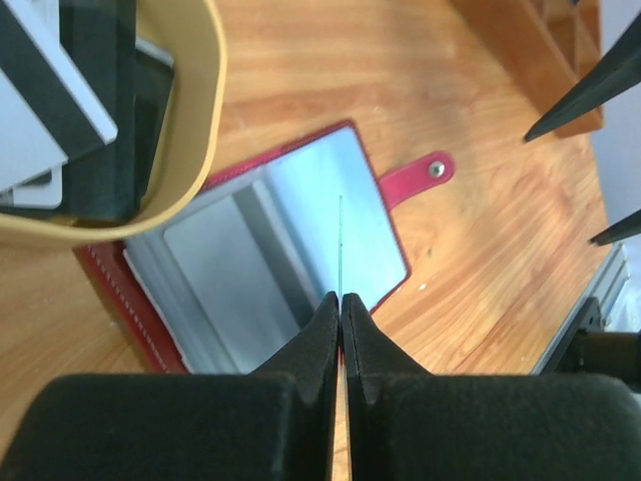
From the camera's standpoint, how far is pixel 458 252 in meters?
0.32

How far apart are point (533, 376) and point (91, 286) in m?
0.16

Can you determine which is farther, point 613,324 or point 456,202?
point 613,324

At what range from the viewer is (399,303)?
268 mm

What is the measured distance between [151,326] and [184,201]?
2.09 inches

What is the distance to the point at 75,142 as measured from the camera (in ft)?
0.45

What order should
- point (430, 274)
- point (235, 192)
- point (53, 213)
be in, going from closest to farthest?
point (53, 213)
point (235, 192)
point (430, 274)

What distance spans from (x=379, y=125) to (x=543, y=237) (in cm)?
26.6

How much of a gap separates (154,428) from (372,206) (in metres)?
0.22

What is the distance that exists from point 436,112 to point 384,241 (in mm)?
131

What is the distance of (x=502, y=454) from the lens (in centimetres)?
2.9

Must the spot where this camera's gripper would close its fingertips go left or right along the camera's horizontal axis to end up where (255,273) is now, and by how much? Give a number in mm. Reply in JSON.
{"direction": "left", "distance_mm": 35}

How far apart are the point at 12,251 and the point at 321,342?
0.11 meters

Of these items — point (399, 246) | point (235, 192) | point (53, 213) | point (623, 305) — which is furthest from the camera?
point (623, 305)

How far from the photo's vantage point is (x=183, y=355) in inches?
6.44

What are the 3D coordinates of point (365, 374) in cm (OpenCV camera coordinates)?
(0.8, 2.4, 7.8)

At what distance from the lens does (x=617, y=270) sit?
0.63 meters

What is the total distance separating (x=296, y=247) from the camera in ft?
0.67

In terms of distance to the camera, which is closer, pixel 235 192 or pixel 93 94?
pixel 93 94

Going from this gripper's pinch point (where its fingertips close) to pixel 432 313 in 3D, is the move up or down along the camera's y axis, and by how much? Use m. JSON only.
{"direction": "down", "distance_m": 0.030}

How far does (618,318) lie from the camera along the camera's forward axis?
602 millimetres

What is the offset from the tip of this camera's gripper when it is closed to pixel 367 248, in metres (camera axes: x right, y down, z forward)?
(0.018, -0.016, 0.089)

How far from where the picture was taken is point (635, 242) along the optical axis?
0.66 m

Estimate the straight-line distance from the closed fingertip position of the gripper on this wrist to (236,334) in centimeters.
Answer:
5.0

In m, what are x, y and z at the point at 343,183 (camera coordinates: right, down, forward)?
(0.012, -0.030, 0.230)

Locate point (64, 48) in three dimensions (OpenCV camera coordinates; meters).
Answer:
(-0.079, -0.059, 0.138)
